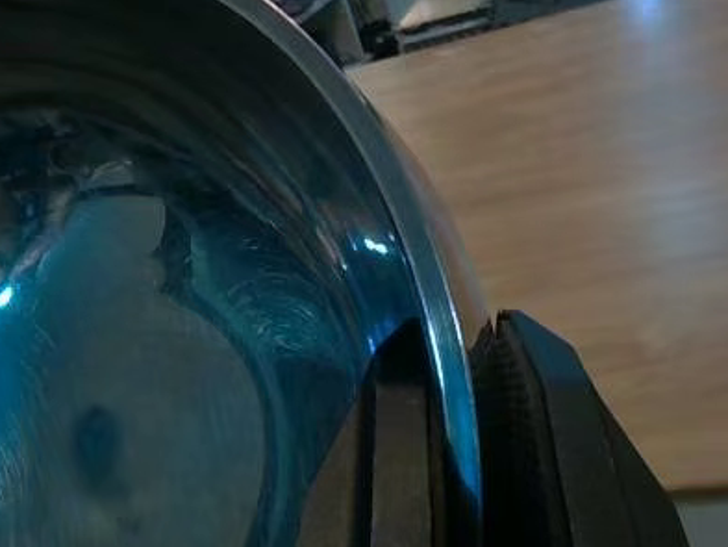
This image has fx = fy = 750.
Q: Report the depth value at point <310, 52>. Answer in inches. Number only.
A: 3.6
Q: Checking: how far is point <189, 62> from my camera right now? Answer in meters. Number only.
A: 0.116
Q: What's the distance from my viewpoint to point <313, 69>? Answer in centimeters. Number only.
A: 9.0
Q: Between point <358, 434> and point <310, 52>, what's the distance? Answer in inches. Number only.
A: 1.8
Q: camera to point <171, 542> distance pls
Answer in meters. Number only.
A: 0.129
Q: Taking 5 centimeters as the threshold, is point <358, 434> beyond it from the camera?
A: yes
